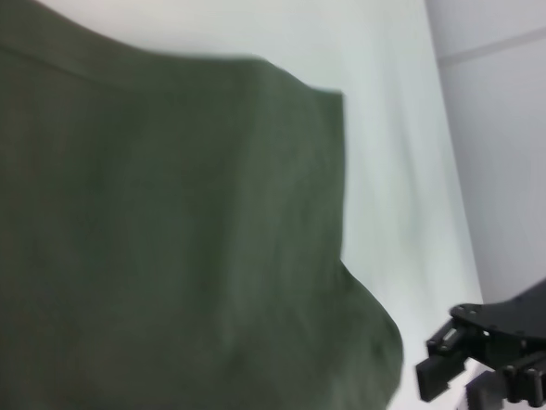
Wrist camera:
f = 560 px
> How far are the spot at (359,185) and the spot at (451,37) from each other?
A) 40.8cm
B) 24.2cm
A
> Under 40cm from the camera, the spot at (532,151)?
A) Yes
B) No
B
> Looking at this photo, what's the depth of the spot at (492,84)?
A) 121.6cm
B) 27.3cm
C) 44.9cm
D) 73.9cm
D
> The spot at (451,37) — depth?
A) 155.7cm
B) 75.5cm
B
